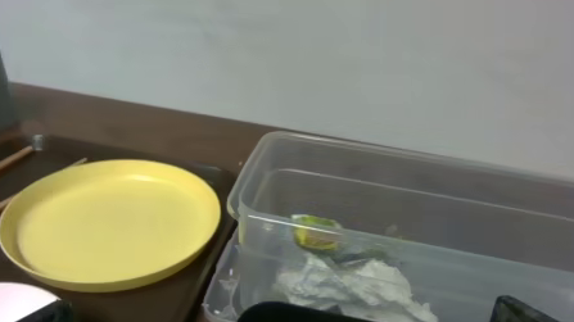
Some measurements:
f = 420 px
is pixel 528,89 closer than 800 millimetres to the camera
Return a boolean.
true

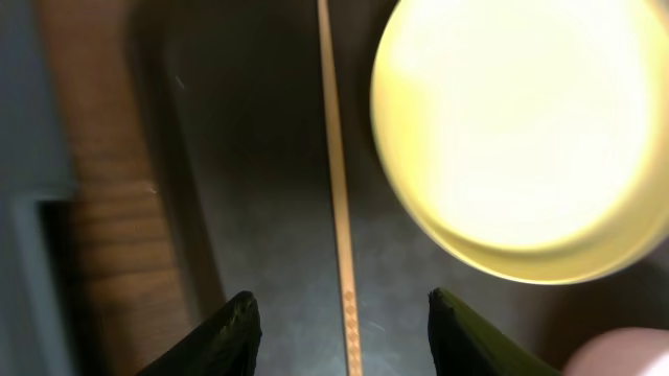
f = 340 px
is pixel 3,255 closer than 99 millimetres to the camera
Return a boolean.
false

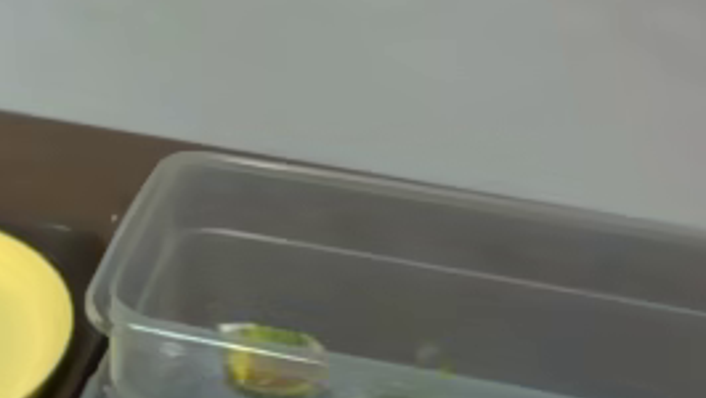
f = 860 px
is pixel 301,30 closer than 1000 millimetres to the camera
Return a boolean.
true

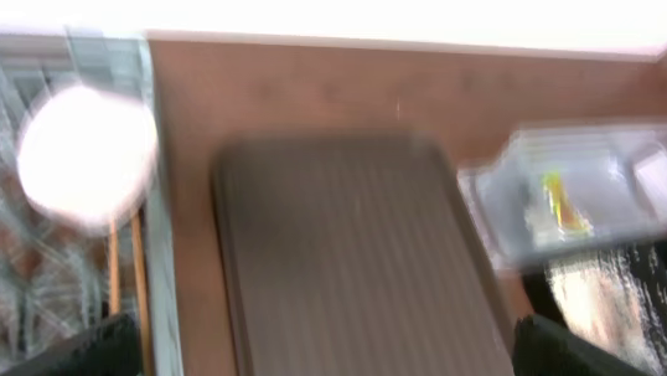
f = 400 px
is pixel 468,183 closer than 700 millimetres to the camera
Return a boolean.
true

